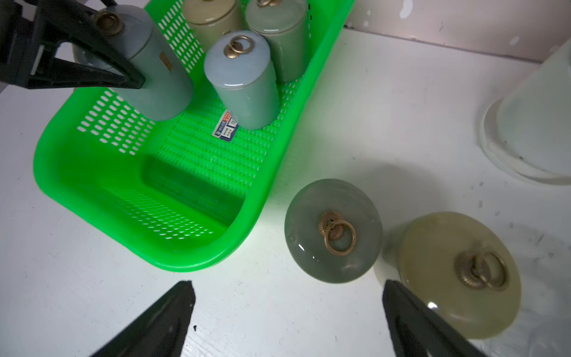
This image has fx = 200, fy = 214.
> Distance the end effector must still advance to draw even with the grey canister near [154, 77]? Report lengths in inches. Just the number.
6.6
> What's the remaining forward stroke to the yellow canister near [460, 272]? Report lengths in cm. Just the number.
3.2
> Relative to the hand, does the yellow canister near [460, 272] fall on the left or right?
right
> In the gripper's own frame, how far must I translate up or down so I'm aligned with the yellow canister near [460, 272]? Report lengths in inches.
down: 1.0
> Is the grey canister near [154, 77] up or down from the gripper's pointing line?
up
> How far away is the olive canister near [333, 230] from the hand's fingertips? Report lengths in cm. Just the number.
6.8
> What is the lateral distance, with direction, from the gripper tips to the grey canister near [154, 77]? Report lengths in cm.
left: 14.1
